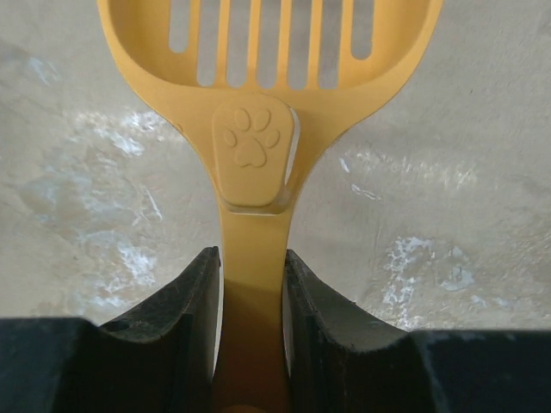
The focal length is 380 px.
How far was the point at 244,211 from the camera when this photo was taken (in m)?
0.103

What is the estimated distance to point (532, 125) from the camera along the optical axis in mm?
198

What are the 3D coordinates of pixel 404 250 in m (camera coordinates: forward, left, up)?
(0.211, -0.071, -0.025)

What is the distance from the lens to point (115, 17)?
10.9 centimetres

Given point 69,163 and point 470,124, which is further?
point 69,163

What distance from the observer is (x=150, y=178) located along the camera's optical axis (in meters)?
0.222

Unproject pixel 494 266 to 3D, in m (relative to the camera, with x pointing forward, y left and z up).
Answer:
(0.207, -0.118, -0.032)

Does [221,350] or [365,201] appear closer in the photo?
[221,350]

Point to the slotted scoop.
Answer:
(255, 52)

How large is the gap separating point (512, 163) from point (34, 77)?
279 mm

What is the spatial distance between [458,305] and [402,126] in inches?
4.07

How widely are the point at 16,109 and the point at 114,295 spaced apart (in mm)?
133

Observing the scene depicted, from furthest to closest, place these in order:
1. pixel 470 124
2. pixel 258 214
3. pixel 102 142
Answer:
1. pixel 102 142
2. pixel 470 124
3. pixel 258 214

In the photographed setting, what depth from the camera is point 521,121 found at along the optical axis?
19.8cm

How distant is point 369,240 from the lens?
212mm

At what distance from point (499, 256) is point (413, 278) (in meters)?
0.046

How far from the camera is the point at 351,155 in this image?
0.684ft

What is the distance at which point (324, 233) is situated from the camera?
8.45 inches
